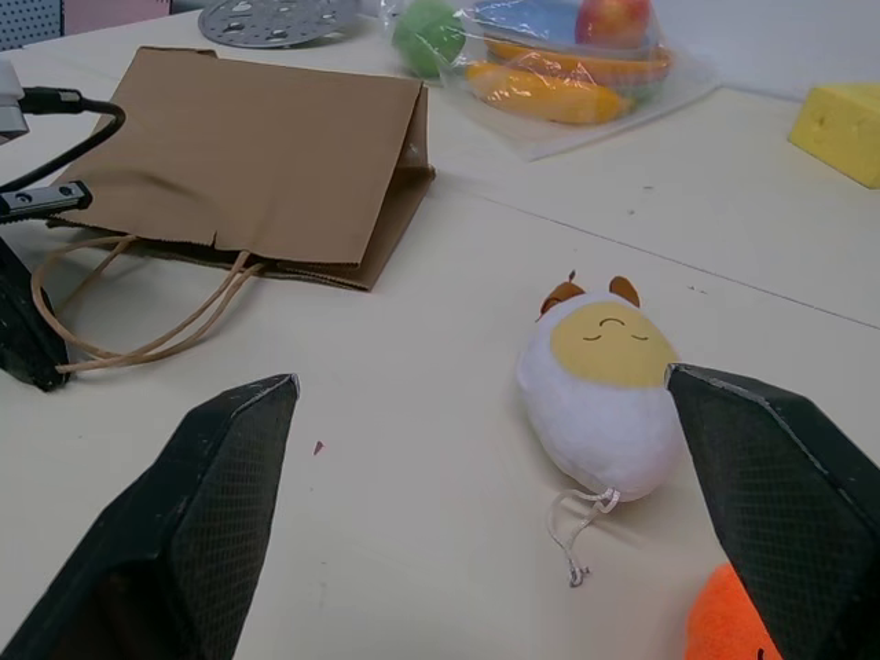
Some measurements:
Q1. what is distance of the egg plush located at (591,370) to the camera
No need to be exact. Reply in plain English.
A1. It's about 194mm away.

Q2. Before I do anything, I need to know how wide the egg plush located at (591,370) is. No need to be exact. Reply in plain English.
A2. About 59mm.

